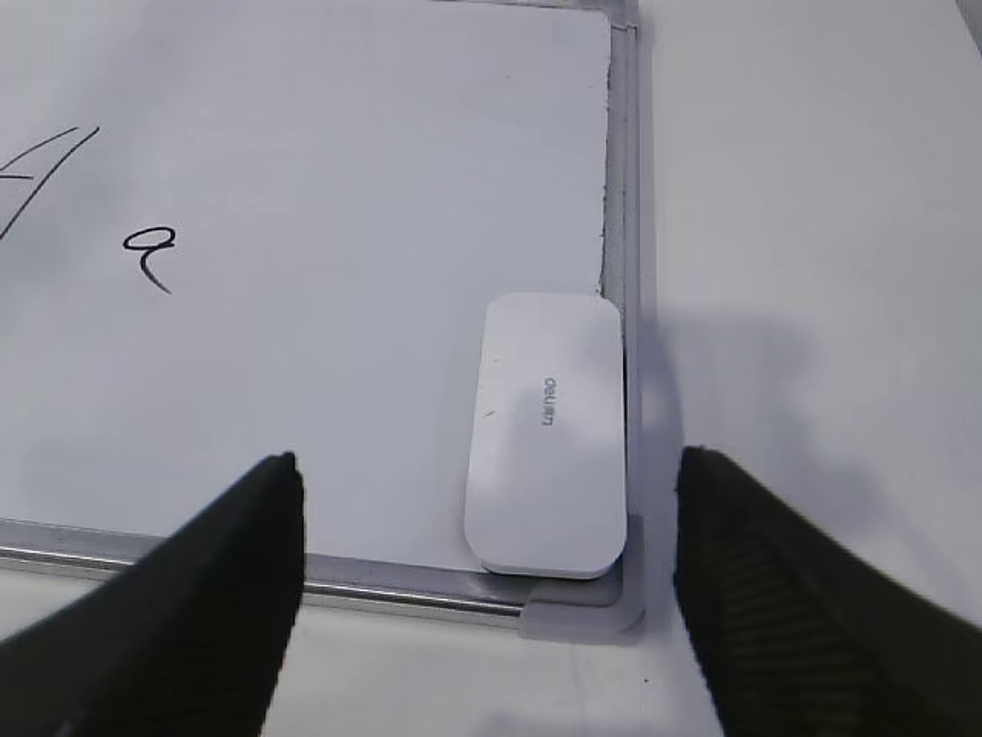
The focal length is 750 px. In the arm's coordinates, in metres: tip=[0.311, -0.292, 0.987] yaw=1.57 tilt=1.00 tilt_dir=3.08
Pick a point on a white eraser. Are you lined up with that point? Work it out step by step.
White eraser: pixel (551, 435)
Spot straight below the gripper: (437, 690)
Error right in the image ~ 0.042 m
Error up in the image ~ 0.087 m
Image right, in the arm's axes = (cos(yaw), sin(yaw)) = (cos(1.57), sin(1.57)) = (0.001, 1.000)
Image up, in the arm's axes = (-sin(yaw), cos(yaw)) = (-1.000, 0.001)
Move = error right * image right + error up * image up = 0.042 * (0.001, 1.000) + 0.087 * (-1.000, 0.001) = (-0.087, 0.042) m
Target = tip + move = (0.311, -0.292) + (-0.087, 0.042) = (0.224, -0.250) m
Length of the move = sqrt((-0.087)**2 + 0.042**2) = 0.097 m
Lined up (within 0.02 m)? 0.097 >= 0.02, so no
